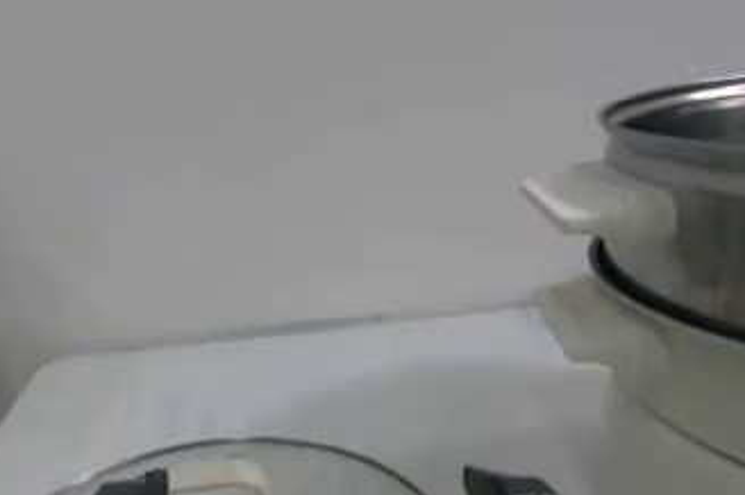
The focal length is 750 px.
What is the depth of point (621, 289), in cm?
33.8
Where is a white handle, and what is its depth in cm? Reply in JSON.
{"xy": [593, 198], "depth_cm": 32.1}
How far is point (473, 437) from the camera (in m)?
0.522
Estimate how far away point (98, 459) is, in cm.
55.4
